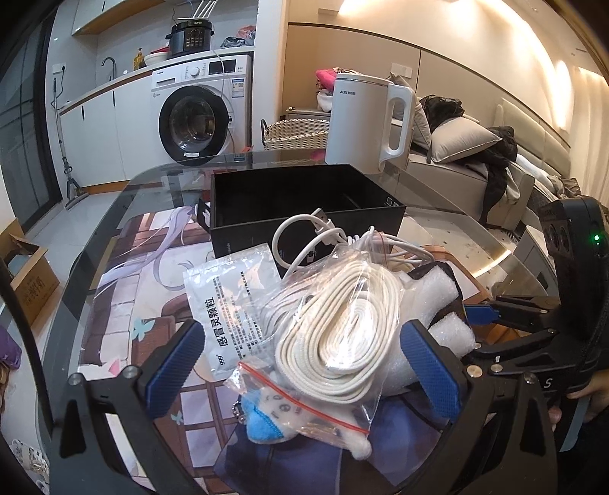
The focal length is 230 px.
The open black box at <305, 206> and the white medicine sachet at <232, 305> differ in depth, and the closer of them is the white medicine sachet.
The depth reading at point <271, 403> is 0.103 m.
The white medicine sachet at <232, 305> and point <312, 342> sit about 0.069 m from each other.
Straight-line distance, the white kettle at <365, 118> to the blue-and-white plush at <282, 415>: 0.499 m.
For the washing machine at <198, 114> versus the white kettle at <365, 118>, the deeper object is the washing machine.
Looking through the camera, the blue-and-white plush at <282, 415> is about 0.098 m away.
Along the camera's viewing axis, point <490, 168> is 1.055 m out.
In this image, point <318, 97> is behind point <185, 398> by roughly 1.156 m.
